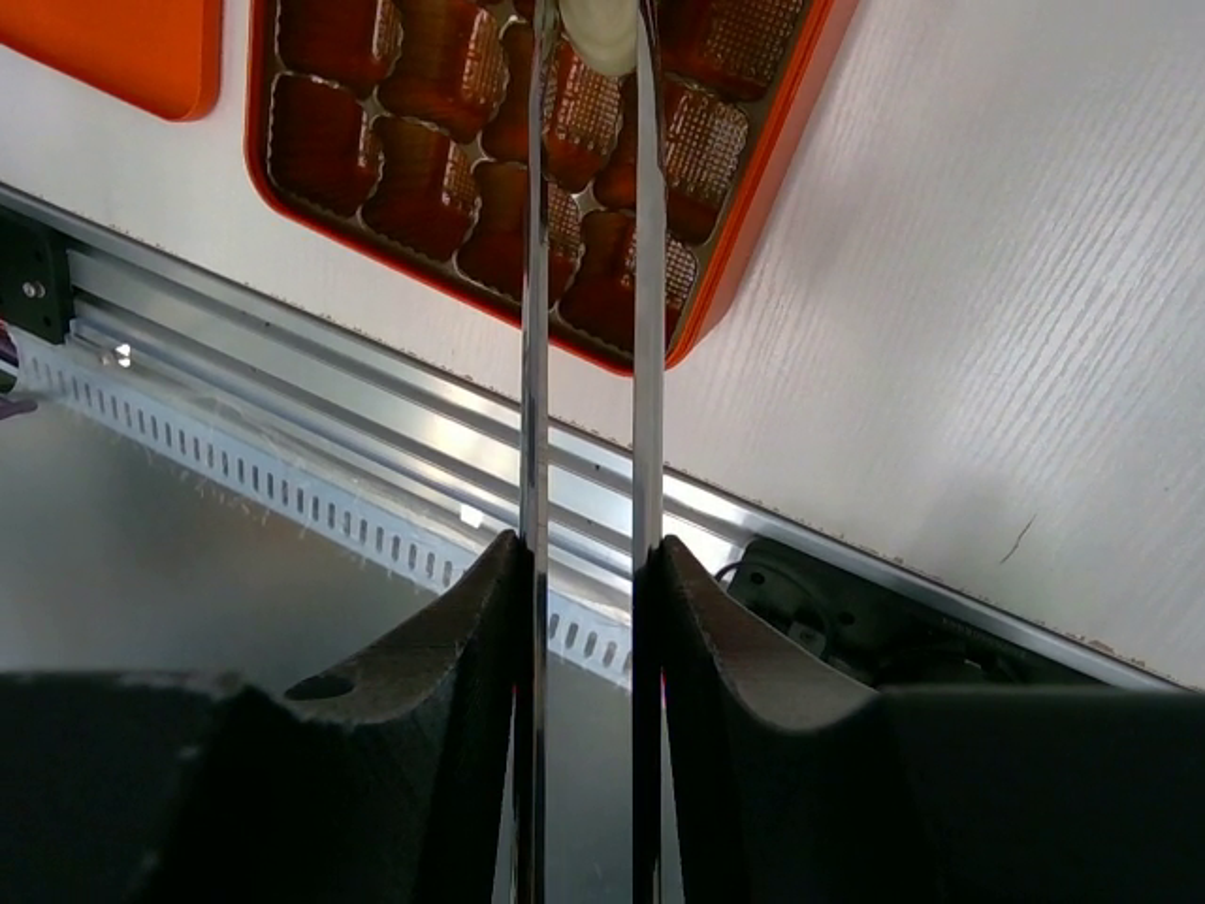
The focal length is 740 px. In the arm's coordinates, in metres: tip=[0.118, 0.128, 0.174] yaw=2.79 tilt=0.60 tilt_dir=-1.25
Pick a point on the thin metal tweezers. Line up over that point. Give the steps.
Thin metal tweezers: pixel (654, 356)
Spot straight below the gripper: (763, 342)
Error right in the picture: about 0.005 m (as if seen from straight overhead; perspective puts the point's pixel left of the landing spot)
Error up in the picture: about 0.034 m
Picture right, in the arm's axes = (cos(yaw), sin(yaw)) = (cos(2.79), sin(2.79)) = (-0.939, 0.344)
Picture up, in the arm's axes = (-sin(yaw), cos(yaw)) = (-0.344, -0.939)
Move = error right * picture right + error up * picture up = 0.005 * (-0.939, 0.344) + 0.034 * (-0.344, -0.939) = (-0.016, -0.030) m
Target = tip + move = (0.118, 0.128) + (-0.016, -0.030) = (0.102, 0.098) m
Length of the move = sqrt((-0.016)^2 + (-0.030)^2) = 0.034 m
Lined up before moving (within 0.02 m)? 0.034 >= 0.02, so no
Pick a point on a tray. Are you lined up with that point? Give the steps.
Tray: pixel (386, 104)
Spot straight below the gripper: (763, 342)
Error right in the picture: about -0.126 m
Error up in the picture: about 0.084 m
Picture right, in the arm's axes = (cos(yaw), sin(yaw)) = (cos(2.79), sin(2.79)) = (-0.939, 0.344)
Picture up, in the arm's axes = (-sin(yaw), cos(yaw)) = (-0.344, -0.939)
Move = error right * picture right + error up * picture up = -0.126 * (-0.939, 0.344) + 0.084 * (-0.344, -0.939) = (0.089, -0.122) m
Target = tip + move = (0.118, 0.128) + (0.089, -0.122) = (0.207, 0.006) m
Length of the move = sqrt(0.089^2 + (-0.122)^2) = 0.151 m
Lined up (within 0.02 m)? 0.151 >= 0.02, so no
